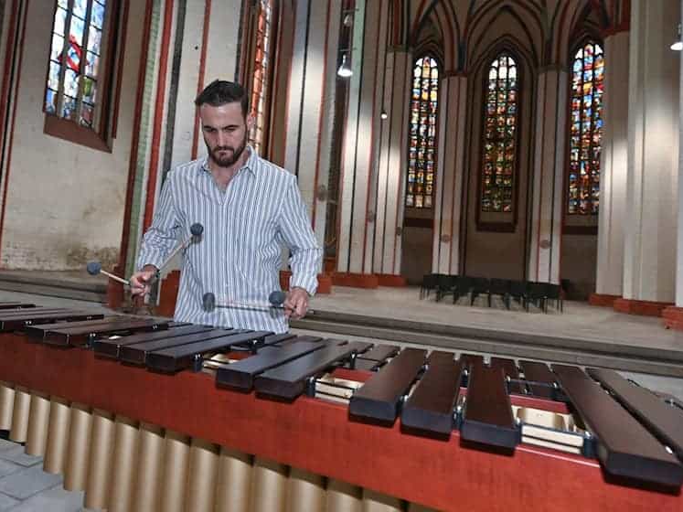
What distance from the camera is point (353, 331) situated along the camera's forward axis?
5.59 metres

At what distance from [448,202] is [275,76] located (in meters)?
7.43

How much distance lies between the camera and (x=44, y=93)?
9.48 meters

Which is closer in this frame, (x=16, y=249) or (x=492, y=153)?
(x=16, y=249)

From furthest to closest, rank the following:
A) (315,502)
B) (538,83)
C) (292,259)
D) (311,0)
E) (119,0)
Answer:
(538,83) → (119,0) → (311,0) → (292,259) → (315,502)

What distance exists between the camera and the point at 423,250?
1910 centimetres

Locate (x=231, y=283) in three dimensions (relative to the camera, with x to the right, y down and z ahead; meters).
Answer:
(-0.47, 0.12, 2.05)

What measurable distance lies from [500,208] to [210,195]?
18.1 m

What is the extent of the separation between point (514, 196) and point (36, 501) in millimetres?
18743

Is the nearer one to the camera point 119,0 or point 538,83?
point 119,0

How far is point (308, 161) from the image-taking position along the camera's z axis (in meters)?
8.71

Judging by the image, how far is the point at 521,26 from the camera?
18.2 metres

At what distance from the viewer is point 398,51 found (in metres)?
14.7

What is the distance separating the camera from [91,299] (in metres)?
7.03

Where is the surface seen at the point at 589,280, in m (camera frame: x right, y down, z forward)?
(9.12, 0.89, 16.74)

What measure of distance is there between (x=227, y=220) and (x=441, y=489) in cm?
143

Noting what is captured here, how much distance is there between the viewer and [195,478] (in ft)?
4.39

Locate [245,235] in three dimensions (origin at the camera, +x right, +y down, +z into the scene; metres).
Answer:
(-0.41, -0.09, 2.03)

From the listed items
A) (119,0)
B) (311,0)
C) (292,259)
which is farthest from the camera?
(119,0)

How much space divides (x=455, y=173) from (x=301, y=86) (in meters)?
9.64

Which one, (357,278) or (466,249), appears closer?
(357,278)

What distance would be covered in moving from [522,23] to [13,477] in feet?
68.2

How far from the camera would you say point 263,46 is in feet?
42.3
